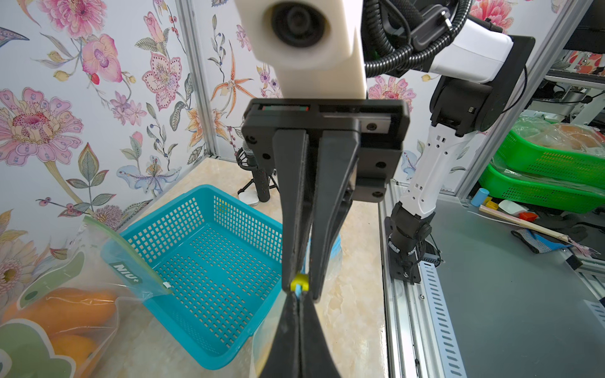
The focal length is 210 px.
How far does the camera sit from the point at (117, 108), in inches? 21.9 inches
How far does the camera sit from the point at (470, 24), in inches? 9.7 inches
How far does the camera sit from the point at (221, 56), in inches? 29.7 inches
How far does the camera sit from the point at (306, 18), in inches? 2.5 inches
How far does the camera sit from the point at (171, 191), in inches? 28.4 inches
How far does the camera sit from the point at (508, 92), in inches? 12.2 inches
